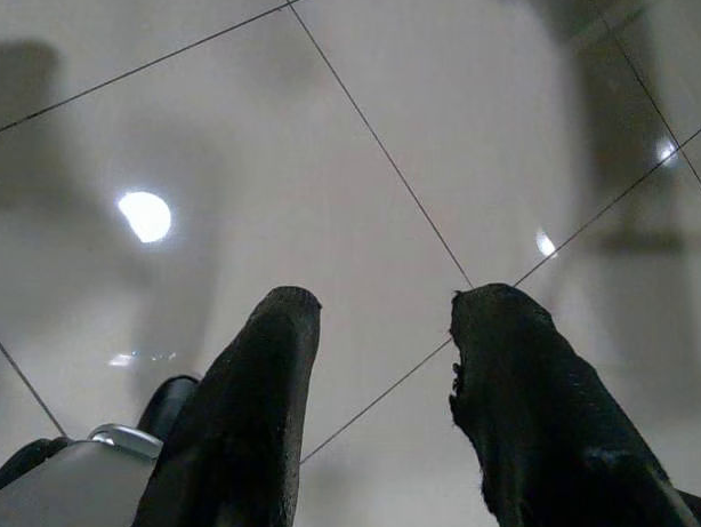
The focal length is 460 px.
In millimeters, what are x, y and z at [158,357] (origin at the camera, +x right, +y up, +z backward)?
(-250, -121, -599)

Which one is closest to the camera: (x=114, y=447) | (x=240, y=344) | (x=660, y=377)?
(x=240, y=344)

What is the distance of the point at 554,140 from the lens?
2.851 feet

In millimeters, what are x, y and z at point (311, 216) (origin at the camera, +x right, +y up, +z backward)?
(-59, 71, -688)

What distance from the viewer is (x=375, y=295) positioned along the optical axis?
0.700 metres

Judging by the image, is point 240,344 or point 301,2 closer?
point 240,344

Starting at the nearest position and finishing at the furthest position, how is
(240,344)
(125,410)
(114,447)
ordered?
(240,344), (114,447), (125,410)

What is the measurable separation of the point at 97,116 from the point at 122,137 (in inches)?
1.69

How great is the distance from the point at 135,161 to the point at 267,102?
21.0 cm

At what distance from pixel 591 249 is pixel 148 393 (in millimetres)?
792

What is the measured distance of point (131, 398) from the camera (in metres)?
0.586

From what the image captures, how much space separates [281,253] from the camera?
0.665 metres

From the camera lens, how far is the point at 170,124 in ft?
2.114

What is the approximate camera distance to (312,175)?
699 mm

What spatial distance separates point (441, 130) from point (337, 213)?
0.246 meters

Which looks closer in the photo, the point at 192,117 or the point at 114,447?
the point at 114,447

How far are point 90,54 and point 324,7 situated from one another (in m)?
0.361

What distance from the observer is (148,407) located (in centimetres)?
58.4

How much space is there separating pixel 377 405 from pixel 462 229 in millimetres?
318

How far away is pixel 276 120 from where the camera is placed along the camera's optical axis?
0.693 meters

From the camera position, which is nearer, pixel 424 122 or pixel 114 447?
pixel 114 447

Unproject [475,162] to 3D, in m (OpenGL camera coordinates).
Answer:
(0.218, 0.176, -0.800)

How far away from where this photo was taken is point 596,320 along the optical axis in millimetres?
861
